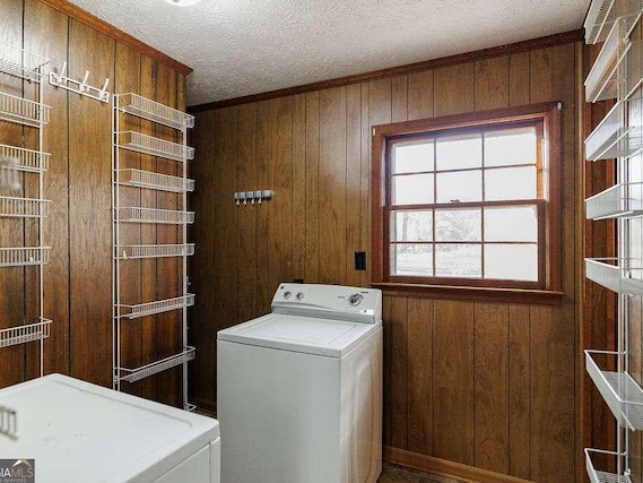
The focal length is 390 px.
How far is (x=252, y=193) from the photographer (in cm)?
292

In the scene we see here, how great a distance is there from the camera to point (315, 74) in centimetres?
256

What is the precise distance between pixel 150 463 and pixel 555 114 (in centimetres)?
232

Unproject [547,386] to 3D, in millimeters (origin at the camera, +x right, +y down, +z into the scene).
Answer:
(1218, 779, 2087)

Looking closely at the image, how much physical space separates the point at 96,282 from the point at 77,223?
1.02 feet

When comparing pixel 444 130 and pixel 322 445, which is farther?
pixel 444 130

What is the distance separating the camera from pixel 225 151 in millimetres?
3074

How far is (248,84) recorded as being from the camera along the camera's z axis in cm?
275

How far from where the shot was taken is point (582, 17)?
189 centimetres

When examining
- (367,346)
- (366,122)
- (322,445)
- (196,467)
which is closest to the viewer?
(196,467)

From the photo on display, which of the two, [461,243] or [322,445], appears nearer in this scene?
[322,445]

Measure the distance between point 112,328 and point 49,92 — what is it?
1185 millimetres

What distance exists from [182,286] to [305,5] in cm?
175

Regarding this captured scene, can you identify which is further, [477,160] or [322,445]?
[477,160]

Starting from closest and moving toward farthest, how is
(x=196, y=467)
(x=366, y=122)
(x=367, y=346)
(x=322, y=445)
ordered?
(x=196, y=467)
(x=322, y=445)
(x=367, y=346)
(x=366, y=122)

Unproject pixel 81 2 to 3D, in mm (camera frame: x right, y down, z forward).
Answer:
(-1116, -1112, 1823)

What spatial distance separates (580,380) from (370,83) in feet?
6.88

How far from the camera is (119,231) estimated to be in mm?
2104

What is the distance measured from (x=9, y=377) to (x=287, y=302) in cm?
140

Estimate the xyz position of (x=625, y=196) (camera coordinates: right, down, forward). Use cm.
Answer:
(98, -15, 125)

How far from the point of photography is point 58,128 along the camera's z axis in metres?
1.82

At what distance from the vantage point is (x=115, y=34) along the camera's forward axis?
2.06 metres

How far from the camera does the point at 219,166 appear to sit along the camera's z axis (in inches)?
122
